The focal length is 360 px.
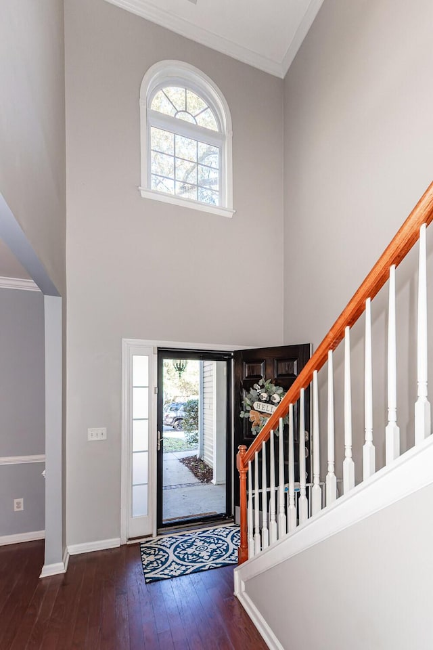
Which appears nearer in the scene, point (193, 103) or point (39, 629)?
point (39, 629)

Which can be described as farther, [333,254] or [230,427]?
[230,427]

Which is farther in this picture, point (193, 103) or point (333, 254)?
point (193, 103)

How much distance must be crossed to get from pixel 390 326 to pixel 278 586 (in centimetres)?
164

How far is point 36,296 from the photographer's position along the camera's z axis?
3.77 metres

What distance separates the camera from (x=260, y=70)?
4.48 m

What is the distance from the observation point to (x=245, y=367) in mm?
3992

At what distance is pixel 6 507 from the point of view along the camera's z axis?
11.3 ft

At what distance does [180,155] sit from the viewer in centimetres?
416

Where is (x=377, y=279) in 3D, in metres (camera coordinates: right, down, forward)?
(0.65, -0.18, 1.46)

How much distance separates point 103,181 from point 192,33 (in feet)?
6.91

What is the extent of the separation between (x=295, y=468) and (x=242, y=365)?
117cm

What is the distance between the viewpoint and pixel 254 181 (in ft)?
14.3

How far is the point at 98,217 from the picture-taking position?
356cm

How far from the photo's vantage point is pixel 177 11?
394 cm

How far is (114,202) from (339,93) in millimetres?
2398

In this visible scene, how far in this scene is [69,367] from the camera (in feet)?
11.0

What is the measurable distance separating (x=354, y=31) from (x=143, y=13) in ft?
7.28

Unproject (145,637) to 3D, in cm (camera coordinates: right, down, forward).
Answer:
(-44, 194, 225)

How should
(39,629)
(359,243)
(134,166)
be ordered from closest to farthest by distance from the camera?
(39,629) < (359,243) < (134,166)

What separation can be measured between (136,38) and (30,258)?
3.15m

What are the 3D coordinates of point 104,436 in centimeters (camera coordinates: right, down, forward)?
(-107, 106, 345)

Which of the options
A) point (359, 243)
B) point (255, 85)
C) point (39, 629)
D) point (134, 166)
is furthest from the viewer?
point (255, 85)
